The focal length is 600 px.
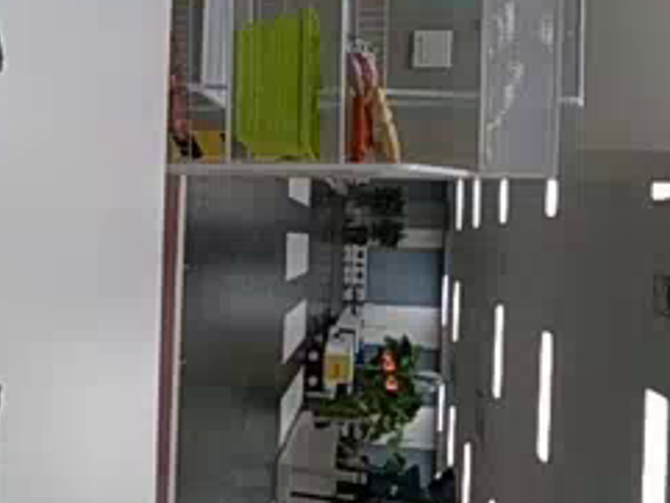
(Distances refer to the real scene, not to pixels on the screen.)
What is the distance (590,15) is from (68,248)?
2.038 meters

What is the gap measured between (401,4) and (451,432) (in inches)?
336.30

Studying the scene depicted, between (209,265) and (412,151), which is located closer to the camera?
(412,151)

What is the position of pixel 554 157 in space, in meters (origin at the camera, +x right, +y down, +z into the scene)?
(0.548, -0.242, 1.617)

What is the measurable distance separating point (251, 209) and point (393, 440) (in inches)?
214.82

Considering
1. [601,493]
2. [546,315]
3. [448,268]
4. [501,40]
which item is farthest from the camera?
[448,268]

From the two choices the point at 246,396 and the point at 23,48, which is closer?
the point at 23,48

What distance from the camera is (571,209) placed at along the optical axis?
557.9cm

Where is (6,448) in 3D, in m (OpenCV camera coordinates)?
(-0.196, 0.119, 0.339)

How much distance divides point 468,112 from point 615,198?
2.984m

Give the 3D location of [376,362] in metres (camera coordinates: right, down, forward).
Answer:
(0.596, 1.685, 9.439)

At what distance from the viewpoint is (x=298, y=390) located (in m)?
7.399

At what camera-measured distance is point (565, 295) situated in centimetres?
567.3

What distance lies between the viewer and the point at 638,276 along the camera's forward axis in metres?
4.255

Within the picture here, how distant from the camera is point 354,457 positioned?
9.036 meters

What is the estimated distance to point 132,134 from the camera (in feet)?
1.617

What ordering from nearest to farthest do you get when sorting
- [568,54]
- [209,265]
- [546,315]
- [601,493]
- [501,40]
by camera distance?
[501,40] → [568,54] → [209,265] → [601,493] → [546,315]

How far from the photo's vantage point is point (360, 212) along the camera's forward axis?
11.172 metres

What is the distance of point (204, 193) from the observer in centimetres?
366.2

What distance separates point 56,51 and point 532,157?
1.426m

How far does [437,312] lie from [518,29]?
30.107ft

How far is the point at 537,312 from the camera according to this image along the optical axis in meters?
6.471

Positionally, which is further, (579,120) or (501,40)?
(579,120)
